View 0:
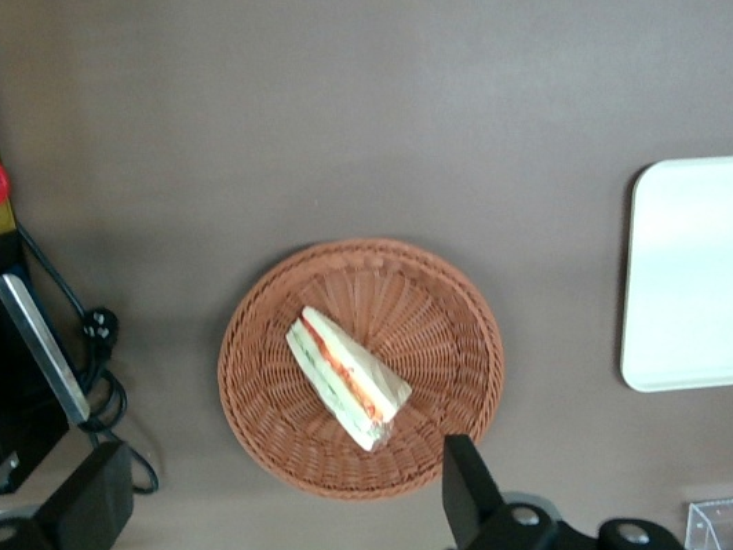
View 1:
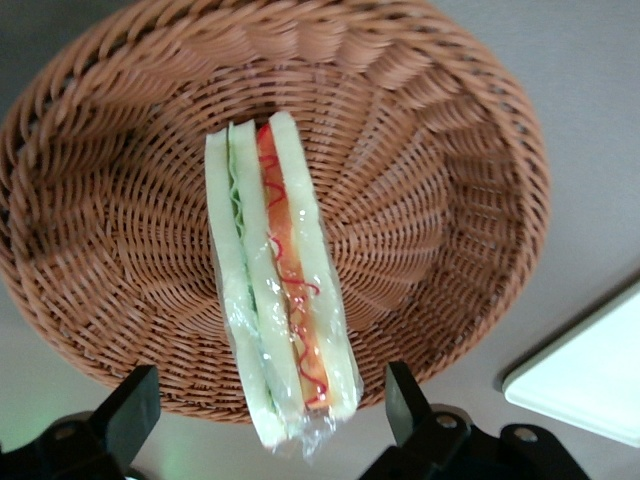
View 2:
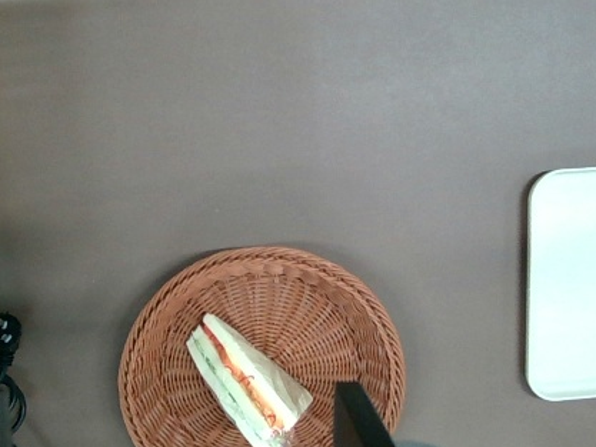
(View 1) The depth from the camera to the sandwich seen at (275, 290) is 7.0 in.
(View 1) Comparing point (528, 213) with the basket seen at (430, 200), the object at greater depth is the basket seen at (430, 200).
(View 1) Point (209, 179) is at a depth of 7.4 in.
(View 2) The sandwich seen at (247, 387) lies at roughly 20.8 in from the camera.
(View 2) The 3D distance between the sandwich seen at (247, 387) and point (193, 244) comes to 6.3 in.
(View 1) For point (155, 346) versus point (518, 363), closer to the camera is point (155, 346).
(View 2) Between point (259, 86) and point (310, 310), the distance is 9.6 in.
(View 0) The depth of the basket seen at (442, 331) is 23.0 in.
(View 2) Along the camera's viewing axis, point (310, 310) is 23.7 in out.
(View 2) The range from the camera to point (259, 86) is 22.4 in.
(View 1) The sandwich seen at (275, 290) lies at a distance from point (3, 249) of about 5.1 in.
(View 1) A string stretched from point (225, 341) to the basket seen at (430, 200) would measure 7.3 in.
